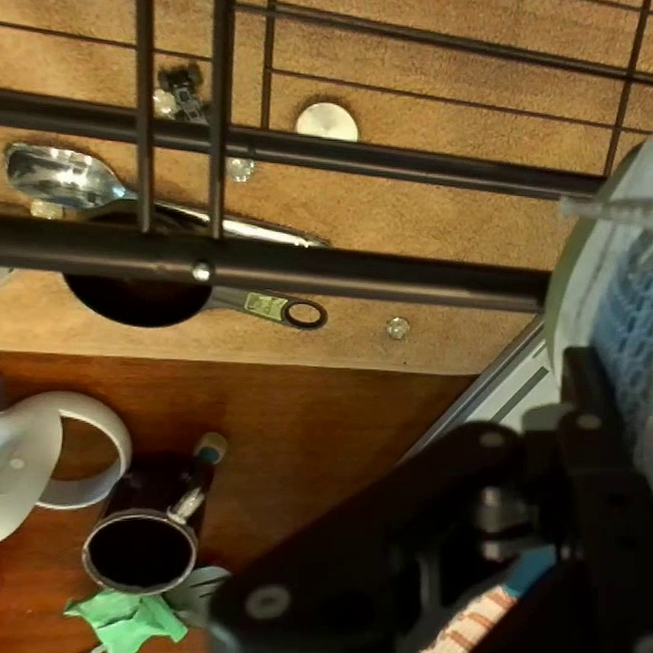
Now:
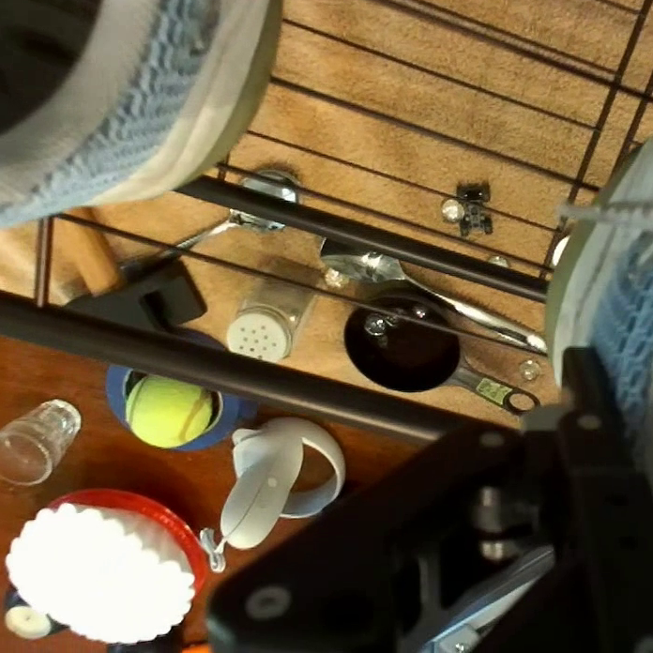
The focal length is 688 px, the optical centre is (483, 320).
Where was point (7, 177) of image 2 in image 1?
out of view
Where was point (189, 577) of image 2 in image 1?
out of view
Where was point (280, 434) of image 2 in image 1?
[28, 411]
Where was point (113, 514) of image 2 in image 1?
out of view
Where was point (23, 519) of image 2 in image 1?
out of view
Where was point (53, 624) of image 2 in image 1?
out of view
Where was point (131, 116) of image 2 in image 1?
out of view
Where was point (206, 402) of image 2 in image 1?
out of view
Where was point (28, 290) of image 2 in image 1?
out of view
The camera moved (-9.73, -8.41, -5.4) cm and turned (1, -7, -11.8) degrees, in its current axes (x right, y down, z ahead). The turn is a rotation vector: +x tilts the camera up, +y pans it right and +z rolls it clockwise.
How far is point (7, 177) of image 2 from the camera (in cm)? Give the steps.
In image 1: out of view, so can't triangulate
Estimated depth ≈ 10.8 cm
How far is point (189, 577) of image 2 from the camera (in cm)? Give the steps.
In image 1: out of view, so can't triangulate
Estimated depth ≈ 58.4 cm
